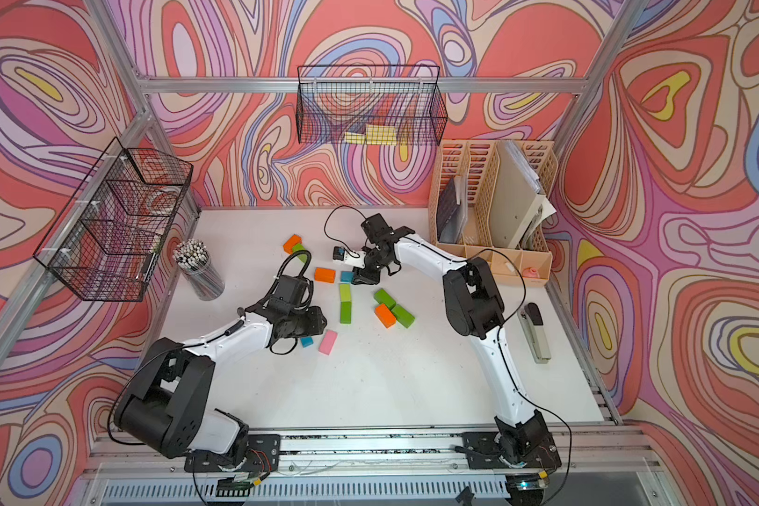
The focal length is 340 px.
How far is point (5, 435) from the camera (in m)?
0.566
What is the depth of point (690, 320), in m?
0.661
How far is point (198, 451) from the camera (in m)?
0.746
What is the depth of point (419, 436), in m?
0.786
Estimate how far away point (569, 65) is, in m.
0.902
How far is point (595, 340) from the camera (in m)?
0.926
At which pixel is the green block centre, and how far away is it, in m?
(345, 308), 0.973 m
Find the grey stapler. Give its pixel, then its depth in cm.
(531, 317), 91.3 cm
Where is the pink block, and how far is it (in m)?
(328, 338), 0.921 m
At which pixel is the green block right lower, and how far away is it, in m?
(405, 318), 0.954 m
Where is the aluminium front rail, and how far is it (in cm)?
(615, 451), 76.7 cm
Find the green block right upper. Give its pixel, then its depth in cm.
(381, 296), 98.8 cm
